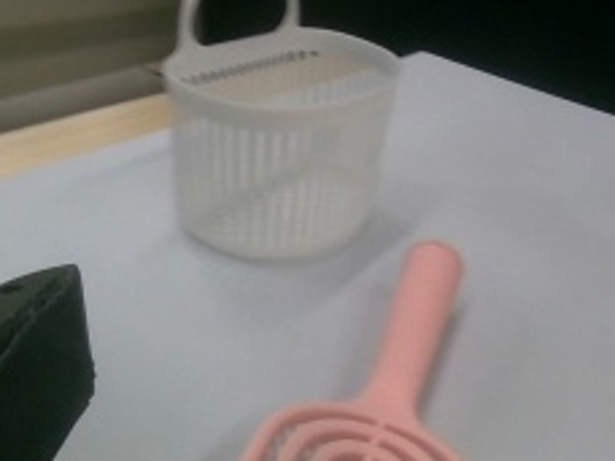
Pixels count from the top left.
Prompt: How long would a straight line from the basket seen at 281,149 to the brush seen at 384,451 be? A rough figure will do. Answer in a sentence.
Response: The basket seen at 281,149 and the brush seen at 384,451 sit about 142mm from each other.

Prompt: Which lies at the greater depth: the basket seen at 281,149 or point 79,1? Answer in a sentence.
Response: From the camera's viewpoint, the farther of the basket seen at 281,149 and point 79,1 is point 79,1.

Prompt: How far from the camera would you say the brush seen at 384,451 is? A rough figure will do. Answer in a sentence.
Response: In this image, the depth of the brush seen at 384,451 is roughly 190mm.

